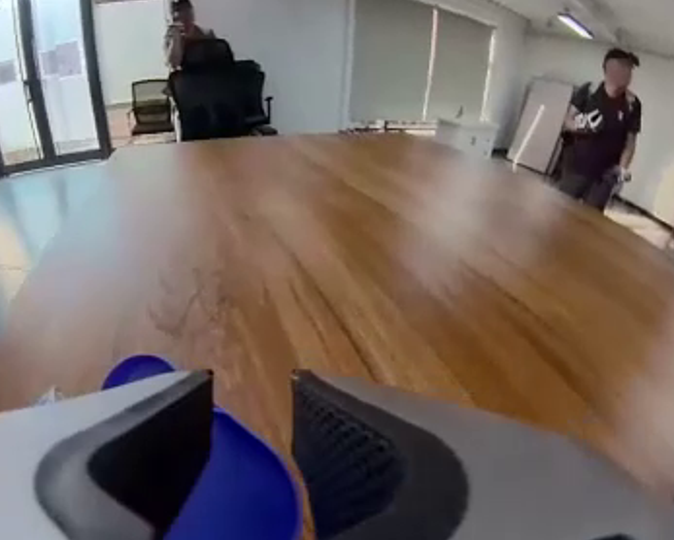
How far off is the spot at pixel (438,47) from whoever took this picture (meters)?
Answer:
4.12
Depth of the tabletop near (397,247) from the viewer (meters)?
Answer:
0.36
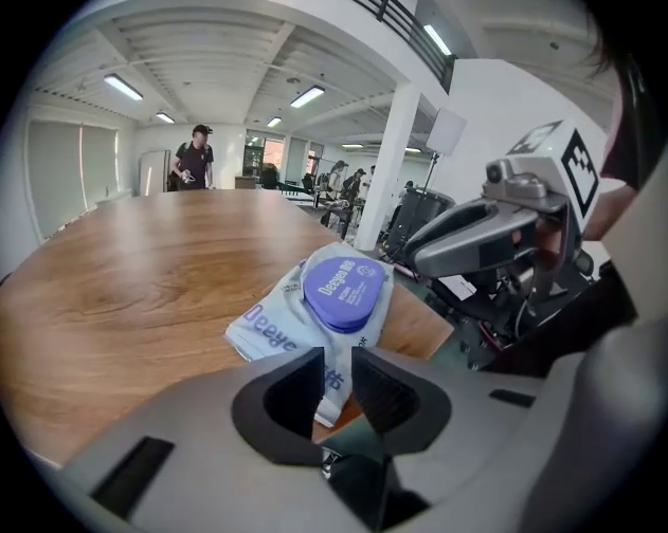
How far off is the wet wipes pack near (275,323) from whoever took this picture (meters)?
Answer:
0.12
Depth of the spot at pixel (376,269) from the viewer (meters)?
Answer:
0.20
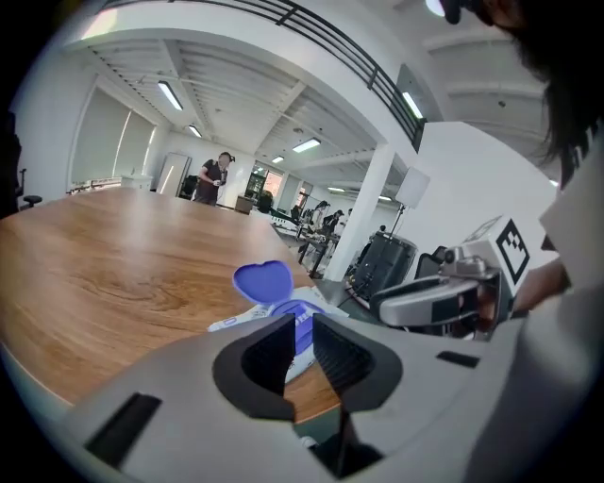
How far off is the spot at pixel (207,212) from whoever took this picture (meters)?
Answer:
0.64
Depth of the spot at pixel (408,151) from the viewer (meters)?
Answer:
2.04
